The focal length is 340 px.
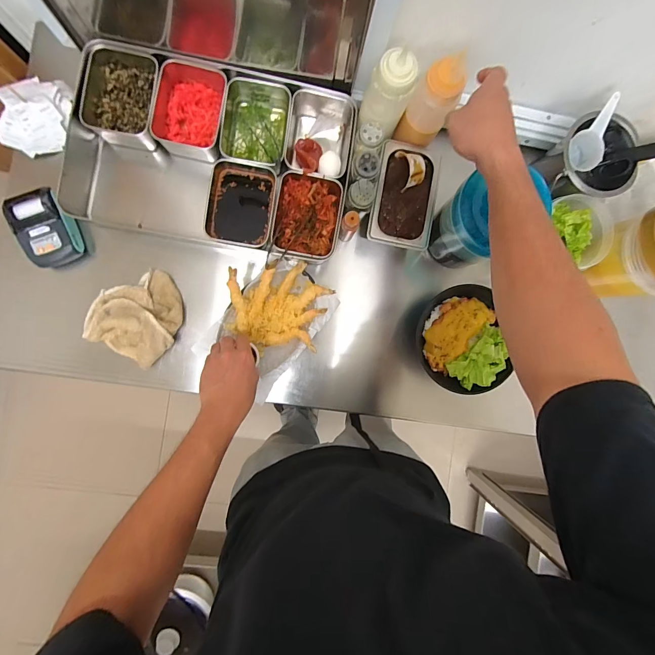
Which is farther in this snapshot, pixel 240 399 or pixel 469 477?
pixel 469 477

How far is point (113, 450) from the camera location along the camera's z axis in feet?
5.791

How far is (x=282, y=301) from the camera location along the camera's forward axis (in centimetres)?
58.0

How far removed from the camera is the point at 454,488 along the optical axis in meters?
1.361

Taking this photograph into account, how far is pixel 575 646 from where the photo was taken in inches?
6.73

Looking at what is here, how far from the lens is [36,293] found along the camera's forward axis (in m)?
0.631

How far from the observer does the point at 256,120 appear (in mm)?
588

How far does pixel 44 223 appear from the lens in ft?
1.765

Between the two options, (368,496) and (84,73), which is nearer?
(368,496)

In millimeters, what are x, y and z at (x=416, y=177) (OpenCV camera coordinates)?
(146, -246, 557)

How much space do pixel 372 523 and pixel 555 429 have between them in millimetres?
176

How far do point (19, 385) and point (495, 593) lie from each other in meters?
1.671

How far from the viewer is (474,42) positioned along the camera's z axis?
19.90 inches

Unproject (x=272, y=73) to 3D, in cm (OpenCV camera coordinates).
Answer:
(-9.1, -42.0, 56.0)

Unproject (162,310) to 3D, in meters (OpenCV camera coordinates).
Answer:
(-0.283, -0.030, 0.580)

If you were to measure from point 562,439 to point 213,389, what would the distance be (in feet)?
1.286

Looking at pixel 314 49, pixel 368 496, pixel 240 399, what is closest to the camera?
pixel 368 496

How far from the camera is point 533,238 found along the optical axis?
1.103ft

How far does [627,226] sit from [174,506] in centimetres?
74.7

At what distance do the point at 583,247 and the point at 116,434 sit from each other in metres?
2.036

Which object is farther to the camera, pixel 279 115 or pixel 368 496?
pixel 279 115

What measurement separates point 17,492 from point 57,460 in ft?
0.686

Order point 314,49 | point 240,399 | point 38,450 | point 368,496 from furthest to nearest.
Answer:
point 38,450
point 314,49
point 240,399
point 368,496
